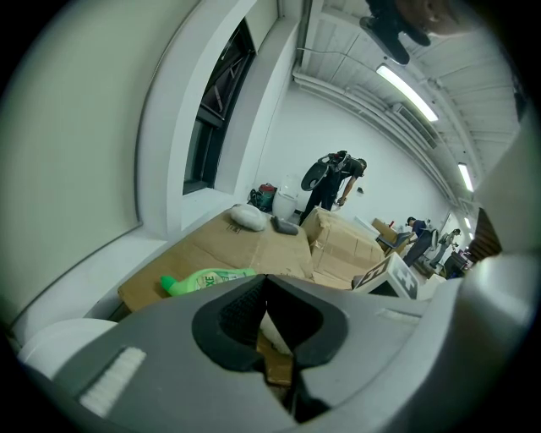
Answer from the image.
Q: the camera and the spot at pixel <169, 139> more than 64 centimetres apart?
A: No.
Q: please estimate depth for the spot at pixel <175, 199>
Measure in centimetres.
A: I'd estimate 44.7 centimetres.
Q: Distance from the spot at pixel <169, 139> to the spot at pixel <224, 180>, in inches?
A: 35.1 inches
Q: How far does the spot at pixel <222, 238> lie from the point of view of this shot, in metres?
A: I'd say 0.468 metres.
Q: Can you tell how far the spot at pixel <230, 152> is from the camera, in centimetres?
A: Maybe 109.6 centimetres.
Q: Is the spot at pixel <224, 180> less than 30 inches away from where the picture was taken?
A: No.
